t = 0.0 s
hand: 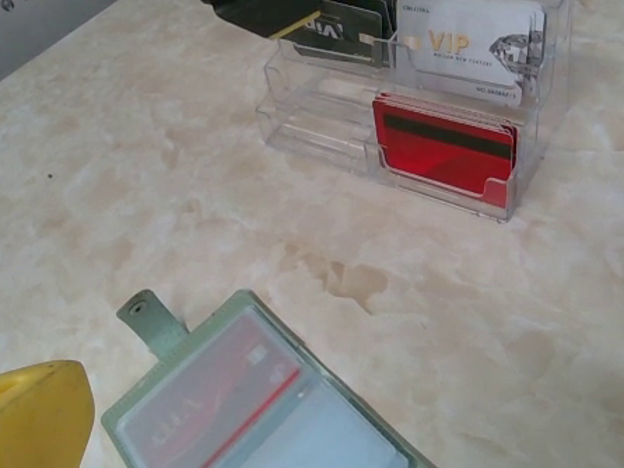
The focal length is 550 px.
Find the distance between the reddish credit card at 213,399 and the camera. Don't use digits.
Two hundred ninety millimetres
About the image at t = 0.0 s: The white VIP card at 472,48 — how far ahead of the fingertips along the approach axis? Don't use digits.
Two hundred fifty-six millimetres
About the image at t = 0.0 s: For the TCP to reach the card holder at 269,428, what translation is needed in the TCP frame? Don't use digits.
Forty-five millimetres left, then one hundred fifty-seven millimetres down, then one hundred twenty-three millimetres forward
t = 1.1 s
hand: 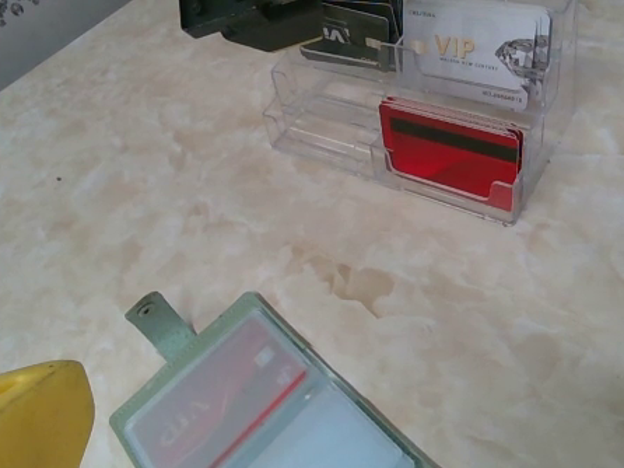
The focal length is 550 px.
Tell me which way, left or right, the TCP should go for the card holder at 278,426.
Left
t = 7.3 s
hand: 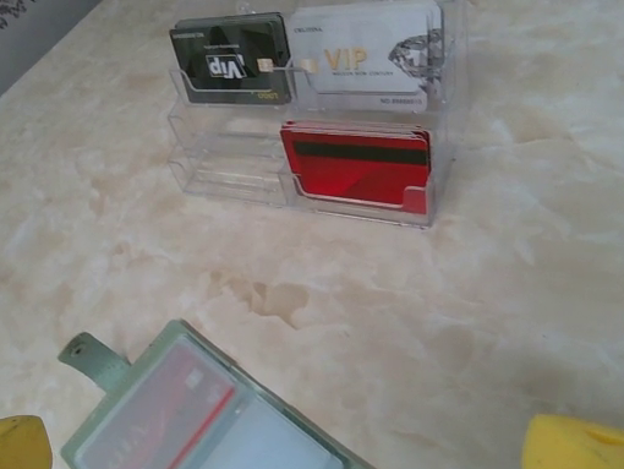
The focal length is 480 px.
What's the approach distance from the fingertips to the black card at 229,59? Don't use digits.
Two hundred eighty-five millimetres
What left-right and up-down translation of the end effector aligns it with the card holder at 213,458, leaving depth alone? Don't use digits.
Thirty-seven millimetres left, then one hundred thirty-one millimetres down
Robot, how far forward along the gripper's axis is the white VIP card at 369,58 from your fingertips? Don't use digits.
Two hundred thirty-five millimetres
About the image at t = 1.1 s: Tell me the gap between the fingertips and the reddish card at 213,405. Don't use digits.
Two hundred twenty-nine millimetres
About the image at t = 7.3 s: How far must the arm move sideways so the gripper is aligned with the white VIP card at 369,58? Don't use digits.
Fifty millimetres right
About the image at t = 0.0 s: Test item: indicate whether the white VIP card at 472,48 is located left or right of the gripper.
Right
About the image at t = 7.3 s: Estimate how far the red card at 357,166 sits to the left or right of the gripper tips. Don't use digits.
Forty-five millimetres right
